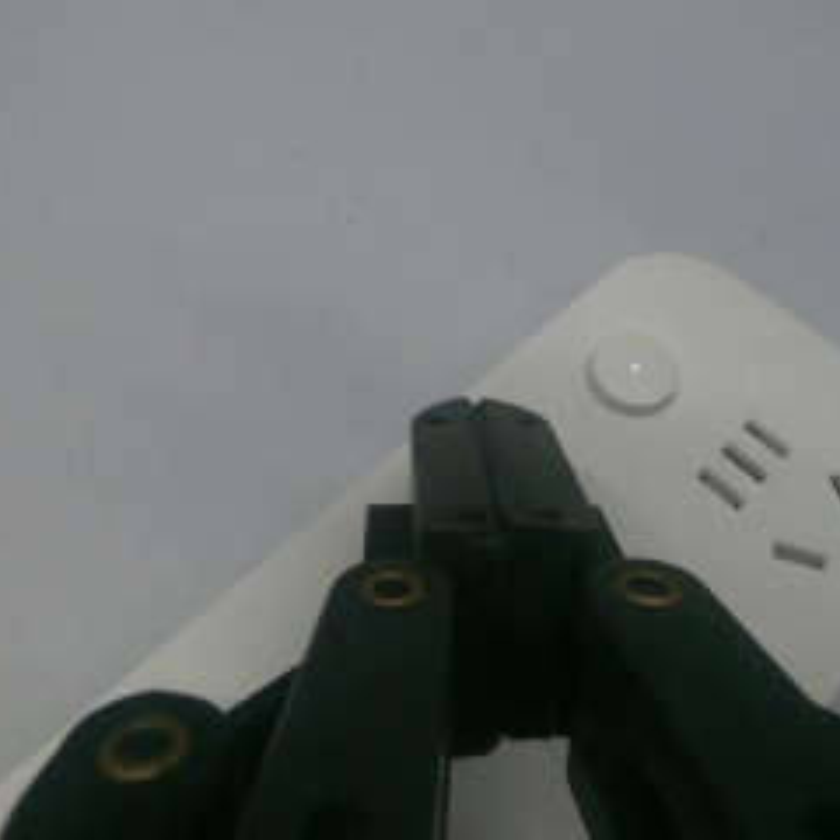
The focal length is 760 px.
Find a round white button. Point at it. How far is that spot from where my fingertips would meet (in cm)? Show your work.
Where the fingertips would meet: pixel (447, 463), depth: about 11.2 cm
Round white button: pixel (631, 365), depth: about 12.3 cm
Forward = object depth - fingertip depth = 12.3 - 11.2 = 1.1 cm
Right of the fingertips: about 3.1 cm
Down from the fingertips: about -1.5 cm
Total distance = sqrt(forward^2 + right^2 + down^2) = sqrt(1.1^2 + 3.1^2 + (-1.5)^2) = 3.6 cm
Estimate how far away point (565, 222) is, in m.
0.182
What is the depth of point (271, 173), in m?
0.186
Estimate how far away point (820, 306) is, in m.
0.173
